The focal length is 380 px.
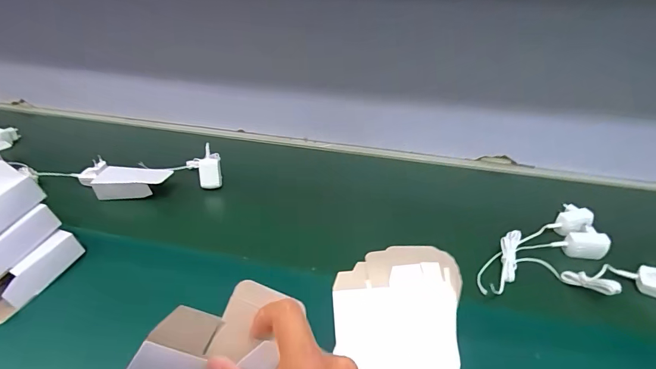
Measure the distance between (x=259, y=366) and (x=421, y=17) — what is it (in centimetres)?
76.0

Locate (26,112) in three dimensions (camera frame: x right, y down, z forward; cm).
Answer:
(-91.2, -21.7, 113.6)

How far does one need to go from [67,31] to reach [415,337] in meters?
1.19

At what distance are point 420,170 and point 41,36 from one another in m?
1.10

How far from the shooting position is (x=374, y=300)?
1.299 feet

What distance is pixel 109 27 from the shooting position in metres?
1.00

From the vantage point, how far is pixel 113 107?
1.11 m

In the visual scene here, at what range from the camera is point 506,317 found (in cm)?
52.2

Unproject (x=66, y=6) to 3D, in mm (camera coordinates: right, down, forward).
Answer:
(-687, -467, 987)

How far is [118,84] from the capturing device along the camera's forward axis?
1067 mm

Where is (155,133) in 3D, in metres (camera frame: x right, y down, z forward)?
(-0.477, -0.141, 1.041)

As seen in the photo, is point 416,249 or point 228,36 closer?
point 416,249

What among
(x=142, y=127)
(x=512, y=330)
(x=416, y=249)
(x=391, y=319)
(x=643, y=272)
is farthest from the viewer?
(x=142, y=127)

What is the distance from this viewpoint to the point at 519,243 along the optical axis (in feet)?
2.05

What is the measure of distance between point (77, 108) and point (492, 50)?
1162mm

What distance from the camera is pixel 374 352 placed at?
0.35m

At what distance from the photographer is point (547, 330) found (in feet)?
1.67

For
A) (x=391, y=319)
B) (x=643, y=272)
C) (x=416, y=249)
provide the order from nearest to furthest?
(x=391, y=319) → (x=416, y=249) → (x=643, y=272)

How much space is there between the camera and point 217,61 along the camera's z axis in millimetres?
1001

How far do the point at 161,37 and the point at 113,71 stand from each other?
0.630ft

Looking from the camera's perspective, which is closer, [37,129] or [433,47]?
[433,47]

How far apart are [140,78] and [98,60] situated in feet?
0.49

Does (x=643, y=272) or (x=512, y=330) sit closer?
(x=512, y=330)
